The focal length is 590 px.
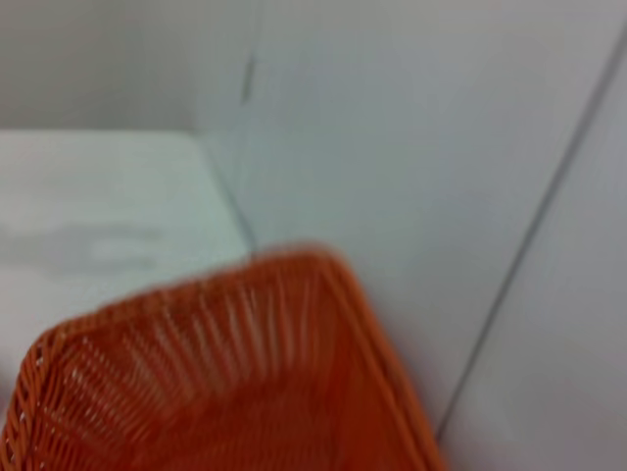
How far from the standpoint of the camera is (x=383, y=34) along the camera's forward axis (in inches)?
14.97

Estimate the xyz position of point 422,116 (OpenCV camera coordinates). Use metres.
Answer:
(0.059, -0.069, 0.339)

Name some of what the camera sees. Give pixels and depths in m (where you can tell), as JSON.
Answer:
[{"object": "basket", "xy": [236, 393]}, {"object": "pale wall", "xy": [411, 129], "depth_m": 0.348}]

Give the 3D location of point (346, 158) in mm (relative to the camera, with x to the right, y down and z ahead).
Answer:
(19, -56, 422)

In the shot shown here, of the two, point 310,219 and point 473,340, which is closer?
point 473,340

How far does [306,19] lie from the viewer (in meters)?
0.484

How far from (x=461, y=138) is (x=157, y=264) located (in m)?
0.401

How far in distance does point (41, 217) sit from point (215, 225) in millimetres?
185

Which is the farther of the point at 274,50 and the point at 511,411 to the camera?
the point at 274,50

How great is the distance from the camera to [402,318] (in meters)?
0.373

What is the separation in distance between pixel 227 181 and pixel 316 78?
0.247 meters

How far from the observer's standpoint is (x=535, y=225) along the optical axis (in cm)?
26.9

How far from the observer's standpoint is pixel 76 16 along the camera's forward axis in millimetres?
857

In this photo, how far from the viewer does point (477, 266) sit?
1.004ft

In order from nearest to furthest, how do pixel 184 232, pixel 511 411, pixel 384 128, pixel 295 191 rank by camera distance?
1. pixel 511 411
2. pixel 384 128
3. pixel 295 191
4. pixel 184 232

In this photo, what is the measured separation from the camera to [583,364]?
0.253 metres

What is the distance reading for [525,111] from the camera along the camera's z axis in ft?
0.886

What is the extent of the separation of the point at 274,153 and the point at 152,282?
0.595 feet
